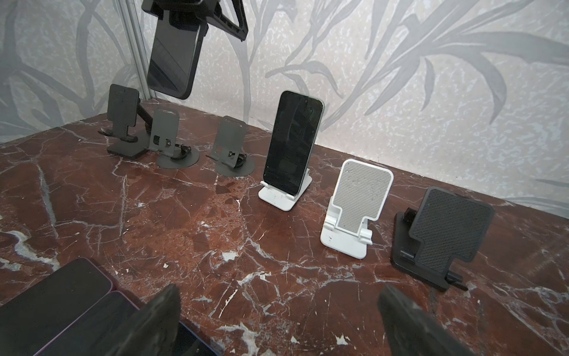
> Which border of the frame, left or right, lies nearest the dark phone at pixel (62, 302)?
Left
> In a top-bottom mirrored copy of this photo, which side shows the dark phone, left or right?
Left
